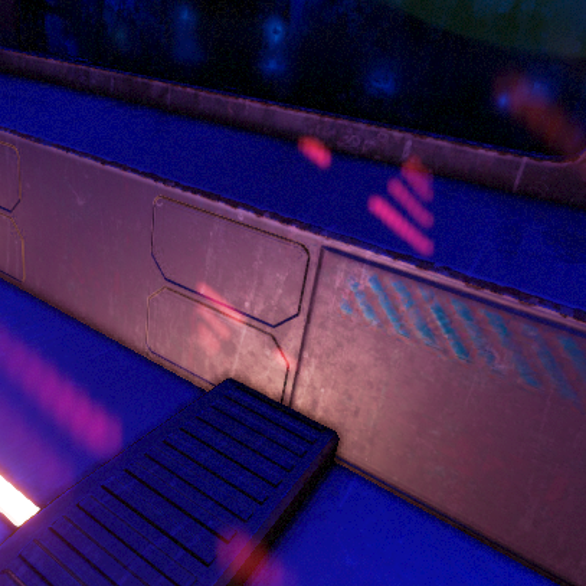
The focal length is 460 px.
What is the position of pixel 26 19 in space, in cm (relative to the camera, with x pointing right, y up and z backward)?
(-151, 156, -256)

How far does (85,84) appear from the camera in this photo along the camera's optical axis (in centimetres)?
222

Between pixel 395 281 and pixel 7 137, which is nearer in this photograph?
pixel 395 281

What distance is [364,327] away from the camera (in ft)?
3.97

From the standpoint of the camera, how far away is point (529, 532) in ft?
3.74

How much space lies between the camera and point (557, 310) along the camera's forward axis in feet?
3.17

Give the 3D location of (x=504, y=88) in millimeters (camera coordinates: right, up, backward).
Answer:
(708, 686, -1497)

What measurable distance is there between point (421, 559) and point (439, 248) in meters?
0.75

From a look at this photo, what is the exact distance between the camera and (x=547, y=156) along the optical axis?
1375 mm

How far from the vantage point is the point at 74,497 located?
1024mm

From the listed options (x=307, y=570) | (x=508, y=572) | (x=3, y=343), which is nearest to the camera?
(x=307, y=570)

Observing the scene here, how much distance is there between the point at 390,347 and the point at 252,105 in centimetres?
114

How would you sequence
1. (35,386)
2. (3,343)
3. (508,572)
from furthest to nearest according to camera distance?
(3,343)
(35,386)
(508,572)

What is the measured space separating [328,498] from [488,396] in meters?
0.50

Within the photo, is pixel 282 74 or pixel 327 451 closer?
pixel 327 451

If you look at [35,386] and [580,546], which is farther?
[35,386]

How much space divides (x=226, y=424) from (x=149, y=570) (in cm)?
44

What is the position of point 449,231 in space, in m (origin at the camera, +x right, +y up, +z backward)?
(0.42, 0.17, -1.21)

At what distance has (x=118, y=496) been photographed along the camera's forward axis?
105cm

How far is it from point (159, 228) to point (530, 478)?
125 cm

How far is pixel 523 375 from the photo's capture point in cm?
104

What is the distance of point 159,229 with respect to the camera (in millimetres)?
1489

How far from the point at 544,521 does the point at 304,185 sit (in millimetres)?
1086
